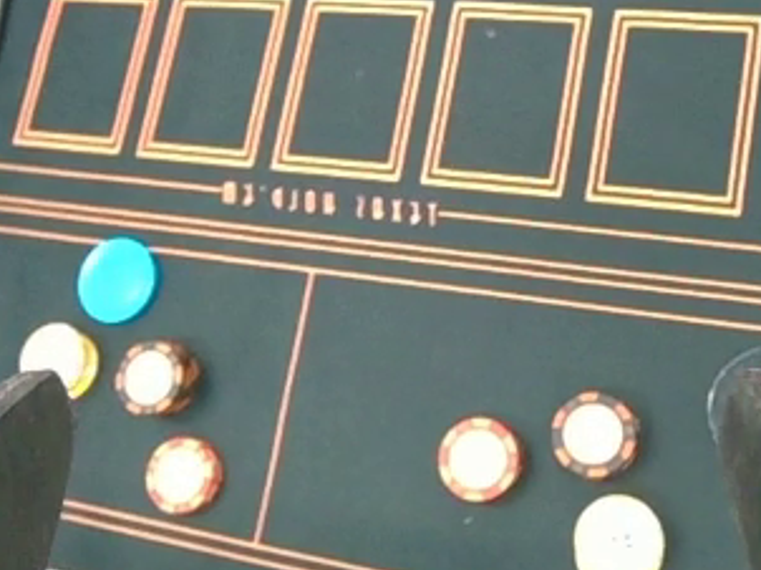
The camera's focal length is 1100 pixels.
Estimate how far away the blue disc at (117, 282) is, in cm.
65.2
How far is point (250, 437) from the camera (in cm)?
59.7
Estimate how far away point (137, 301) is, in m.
0.631
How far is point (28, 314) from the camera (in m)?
0.657
